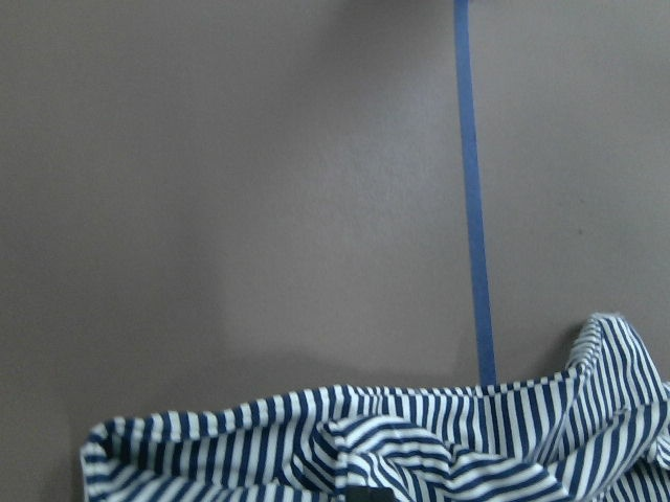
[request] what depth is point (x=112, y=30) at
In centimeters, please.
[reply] 23.0
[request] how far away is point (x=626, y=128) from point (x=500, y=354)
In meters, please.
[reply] 0.189
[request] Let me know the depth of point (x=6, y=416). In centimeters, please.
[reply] 18.5
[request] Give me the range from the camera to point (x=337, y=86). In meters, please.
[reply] 0.263
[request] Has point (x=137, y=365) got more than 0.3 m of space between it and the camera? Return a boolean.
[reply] False
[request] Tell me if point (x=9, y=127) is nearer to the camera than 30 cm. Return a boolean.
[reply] True
